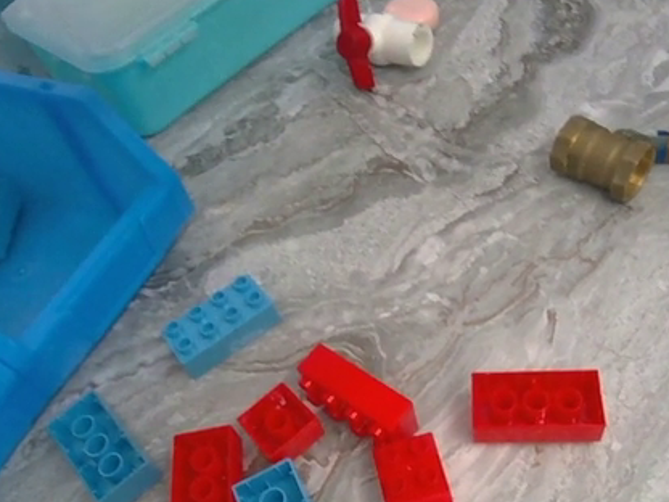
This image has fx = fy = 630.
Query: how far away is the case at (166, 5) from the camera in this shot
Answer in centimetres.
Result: That's 45.7 cm.
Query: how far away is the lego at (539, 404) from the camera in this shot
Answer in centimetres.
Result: That's 31.5 cm.
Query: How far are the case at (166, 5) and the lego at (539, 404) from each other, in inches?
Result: 15.3 in
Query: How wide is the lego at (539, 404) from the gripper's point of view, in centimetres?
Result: Probably around 3.6 cm.
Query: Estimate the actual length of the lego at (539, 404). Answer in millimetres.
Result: It's 64 mm long.
